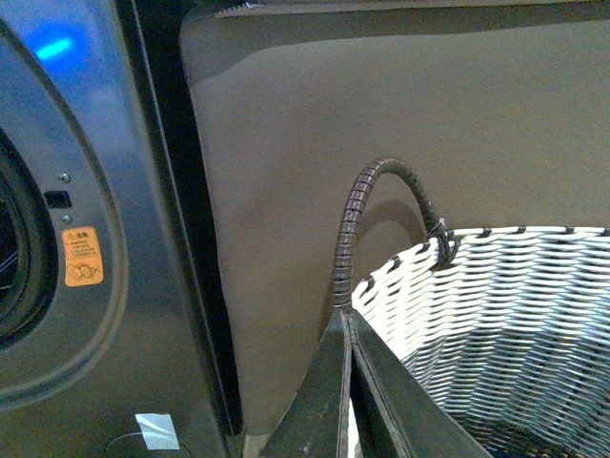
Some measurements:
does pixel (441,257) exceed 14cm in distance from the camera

yes

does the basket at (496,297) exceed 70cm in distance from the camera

no

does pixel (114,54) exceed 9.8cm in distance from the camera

yes

